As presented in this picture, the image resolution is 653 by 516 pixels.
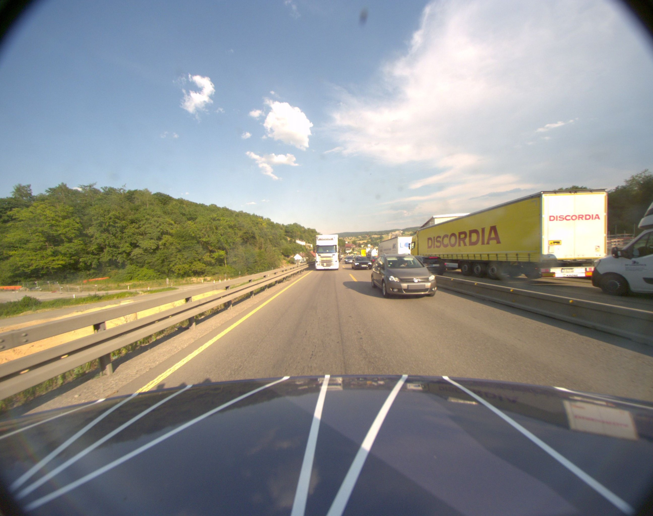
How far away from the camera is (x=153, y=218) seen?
79.2 metres

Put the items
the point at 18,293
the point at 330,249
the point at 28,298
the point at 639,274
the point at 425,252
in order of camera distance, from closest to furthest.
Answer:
the point at 639,274 < the point at 425,252 < the point at 330,249 < the point at 28,298 < the point at 18,293

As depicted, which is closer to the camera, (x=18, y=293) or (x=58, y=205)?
(x=18, y=293)

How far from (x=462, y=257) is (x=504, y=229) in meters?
3.98

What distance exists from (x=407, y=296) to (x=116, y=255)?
9684 cm

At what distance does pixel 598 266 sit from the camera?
7.79m

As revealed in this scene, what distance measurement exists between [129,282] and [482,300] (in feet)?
311

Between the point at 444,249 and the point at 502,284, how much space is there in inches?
248

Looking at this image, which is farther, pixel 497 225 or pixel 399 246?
pixel 399 246

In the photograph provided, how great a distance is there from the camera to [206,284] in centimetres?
7240

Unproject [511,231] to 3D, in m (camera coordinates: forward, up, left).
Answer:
(11.07, 1.40, -8.87)

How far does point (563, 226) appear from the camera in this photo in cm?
944

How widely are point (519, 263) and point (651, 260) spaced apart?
4.19 m

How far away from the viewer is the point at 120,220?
7585 cm

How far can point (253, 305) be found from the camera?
841cm

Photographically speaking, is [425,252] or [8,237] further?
[8,237]

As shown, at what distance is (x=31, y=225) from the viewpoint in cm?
6392

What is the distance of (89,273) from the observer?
74.4 meters

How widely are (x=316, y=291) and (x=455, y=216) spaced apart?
43.1 meters

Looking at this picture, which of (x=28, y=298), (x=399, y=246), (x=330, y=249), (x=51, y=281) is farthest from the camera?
(x=51, y=281)

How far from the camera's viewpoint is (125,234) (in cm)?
7668

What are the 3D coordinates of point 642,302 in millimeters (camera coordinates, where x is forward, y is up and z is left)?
(7004, -1274, -9618)

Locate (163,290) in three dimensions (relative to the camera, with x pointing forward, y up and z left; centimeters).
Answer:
(6380, -819, 4568)
